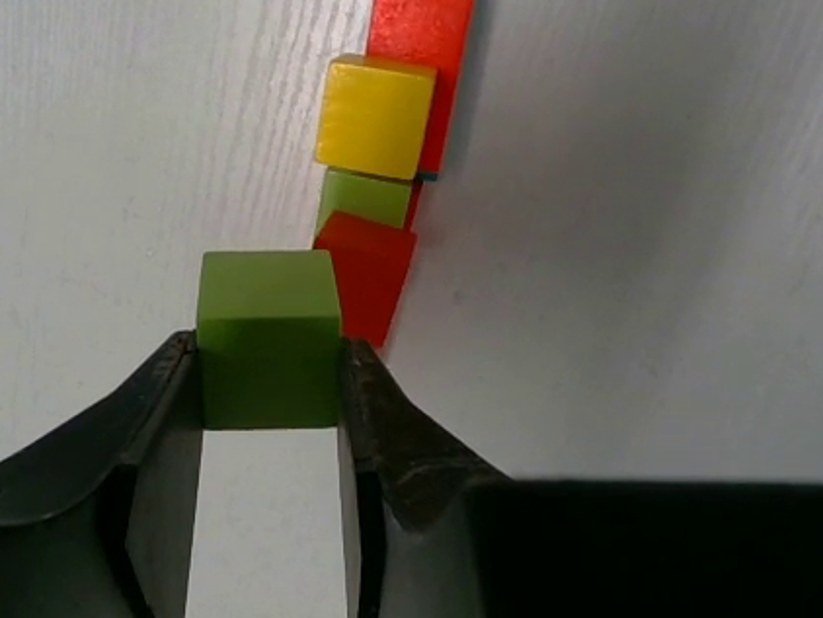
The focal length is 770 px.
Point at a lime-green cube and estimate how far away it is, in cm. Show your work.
Pixel: (270, 316)
Opposite edges: (269, 252), (269, 427)
Size in the image = 427 - 252 = 175 px
Physical size ~ 3.3 cm
Distance = focal length * physical size / size in the image = 770 * 3.3 / 175 = 14.5 cm
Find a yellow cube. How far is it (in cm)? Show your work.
Pixel: (379, 98)
Opposite edges: (363, 173), (384, 59)
Size in the image = sqrt((384 - 363)**2 + (173 - 59)**2) = 116 px
Physical size ~ 2.7 cm
Distance = focal length * physical size / size in the image = 770 * 2.7 / 116 = 17.9 cm
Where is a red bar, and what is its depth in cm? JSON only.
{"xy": [422, 6], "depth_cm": 19.1}
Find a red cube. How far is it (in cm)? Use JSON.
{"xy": [369, 250], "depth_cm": 19.5}
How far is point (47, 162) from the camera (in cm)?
27.1
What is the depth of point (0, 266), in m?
0.291
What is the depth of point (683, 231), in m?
0.232
